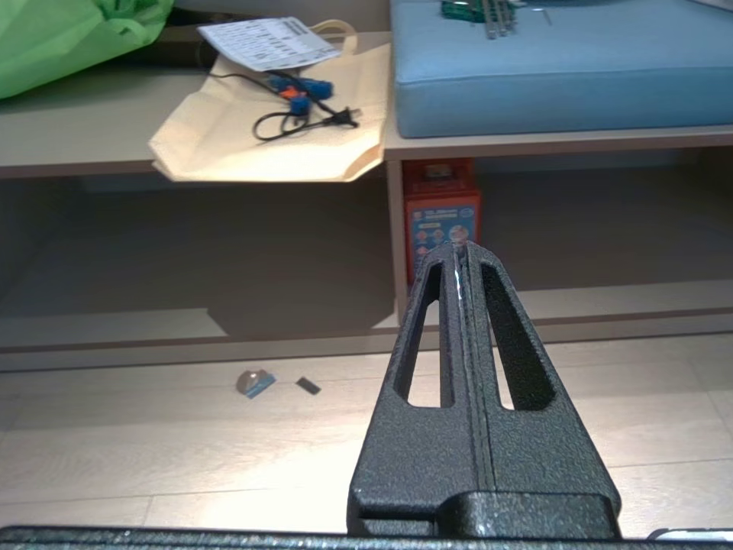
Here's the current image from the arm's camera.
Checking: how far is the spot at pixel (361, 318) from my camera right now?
92.7 centimetres
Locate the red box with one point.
(442, 213)
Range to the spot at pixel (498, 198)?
115.6 centimetres
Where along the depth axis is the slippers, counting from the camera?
I'd need a view that shows the slippers, and this one doesn't.
